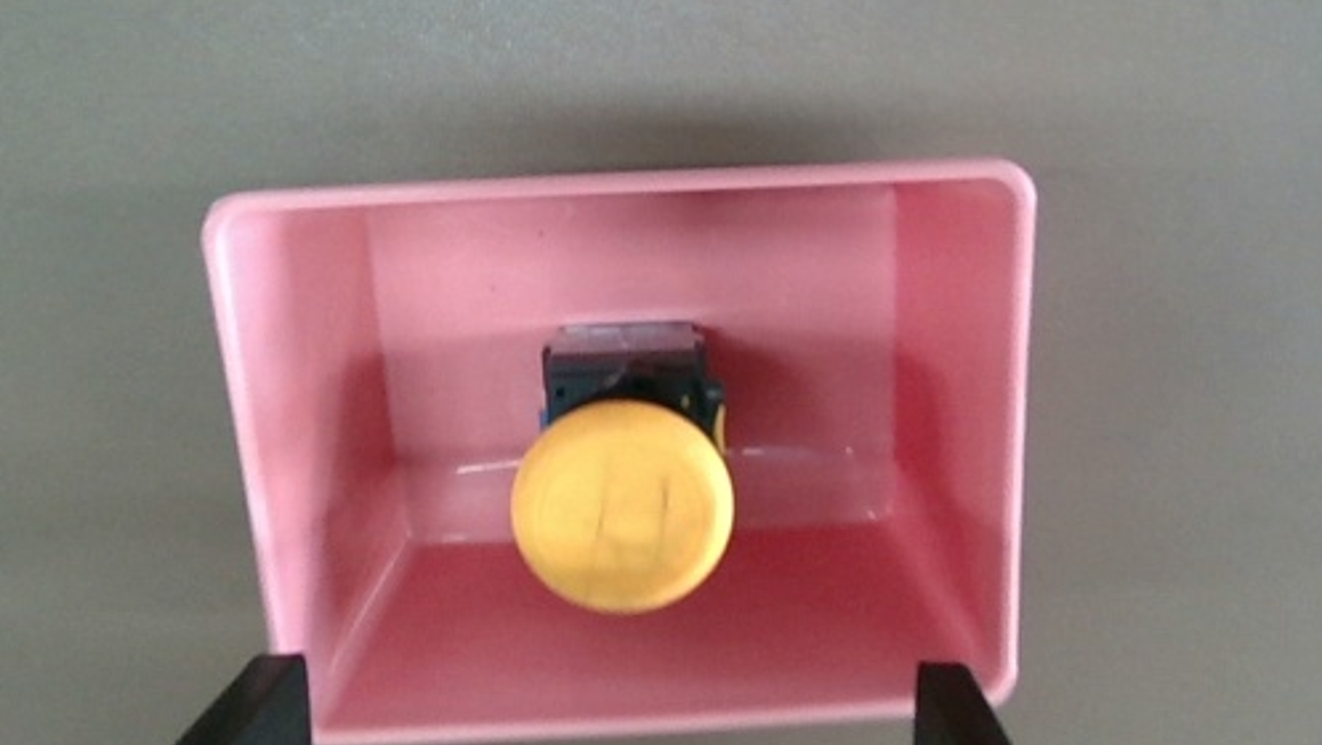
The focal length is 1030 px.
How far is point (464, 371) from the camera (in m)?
0.256
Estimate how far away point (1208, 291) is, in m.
0.261
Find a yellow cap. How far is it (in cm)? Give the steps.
Pixel: (621, 493)
Edges: (512, 505), (732, 505)
Span in the image = 732 - 512 = 220 px
Actual span ≈ 3.9 cm
Depth = focal length · actual span / span in the image = 1030 · 3.9 / 220 = 18.3 cm
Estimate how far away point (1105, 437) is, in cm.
27.0
